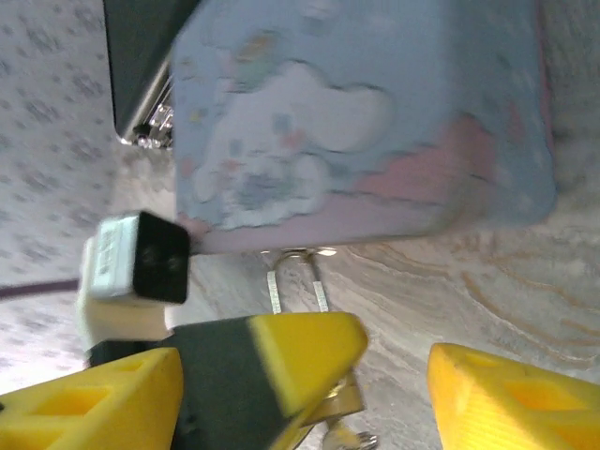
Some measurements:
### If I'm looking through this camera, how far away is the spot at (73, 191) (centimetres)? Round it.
63 centimetres

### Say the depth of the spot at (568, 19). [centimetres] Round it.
13 centimetres

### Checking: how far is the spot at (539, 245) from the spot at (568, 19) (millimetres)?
83 millimetres

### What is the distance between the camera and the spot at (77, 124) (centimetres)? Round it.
63 centimetres

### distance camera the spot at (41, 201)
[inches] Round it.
23 inches

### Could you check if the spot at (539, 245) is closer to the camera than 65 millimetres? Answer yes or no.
No

